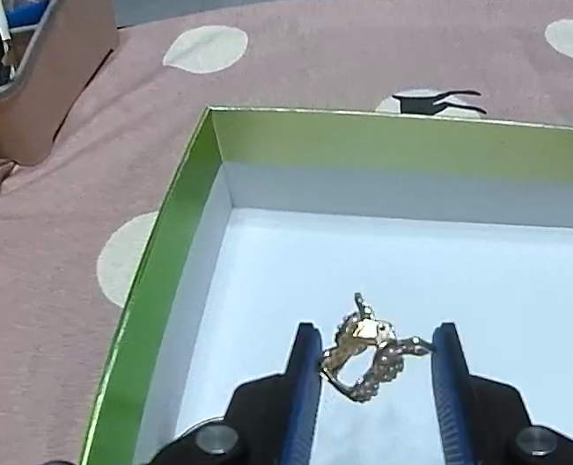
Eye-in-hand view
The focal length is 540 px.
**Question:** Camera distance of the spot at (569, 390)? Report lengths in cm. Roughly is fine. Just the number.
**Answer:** 22

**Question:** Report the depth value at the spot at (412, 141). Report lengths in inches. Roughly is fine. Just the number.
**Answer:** 10

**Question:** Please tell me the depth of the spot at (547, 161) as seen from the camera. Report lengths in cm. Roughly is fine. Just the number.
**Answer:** 24

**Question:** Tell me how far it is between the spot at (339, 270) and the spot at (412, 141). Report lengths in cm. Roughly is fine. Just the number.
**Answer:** 7

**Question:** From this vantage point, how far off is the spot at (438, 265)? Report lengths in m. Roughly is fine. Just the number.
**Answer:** 0.27

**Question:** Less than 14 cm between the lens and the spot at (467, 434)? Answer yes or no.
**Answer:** Yes.

